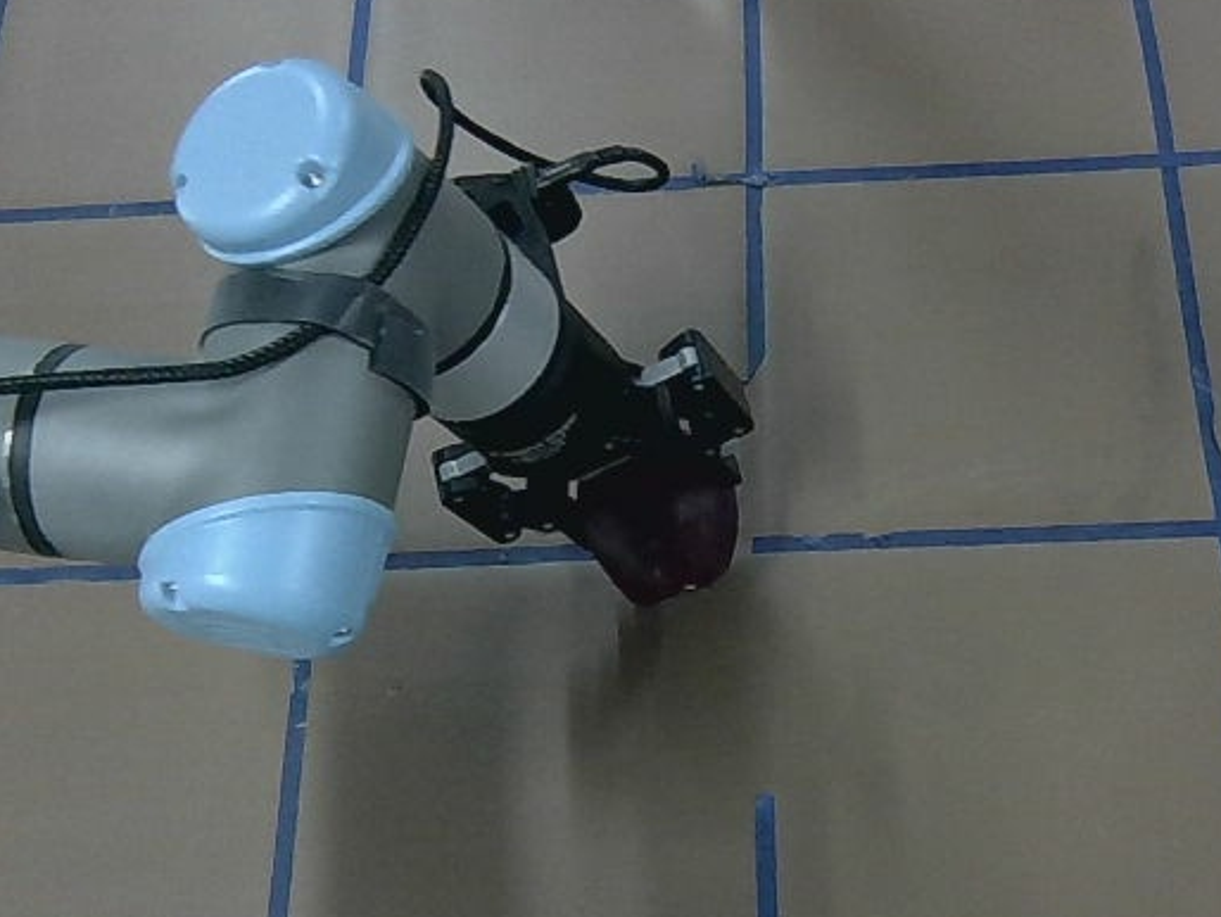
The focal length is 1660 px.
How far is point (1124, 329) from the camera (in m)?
0.928
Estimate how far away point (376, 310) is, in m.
0.556
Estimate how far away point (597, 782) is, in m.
0.834
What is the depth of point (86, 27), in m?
1.057
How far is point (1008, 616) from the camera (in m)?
0.860
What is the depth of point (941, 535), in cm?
87.9
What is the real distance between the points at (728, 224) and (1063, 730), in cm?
35.7
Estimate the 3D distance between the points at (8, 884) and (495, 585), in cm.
28.4
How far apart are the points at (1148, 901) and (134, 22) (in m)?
0.814
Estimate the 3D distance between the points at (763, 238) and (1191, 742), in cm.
37.4
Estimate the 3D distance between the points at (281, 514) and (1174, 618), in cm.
49.7
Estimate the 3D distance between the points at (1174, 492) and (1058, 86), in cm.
27.6
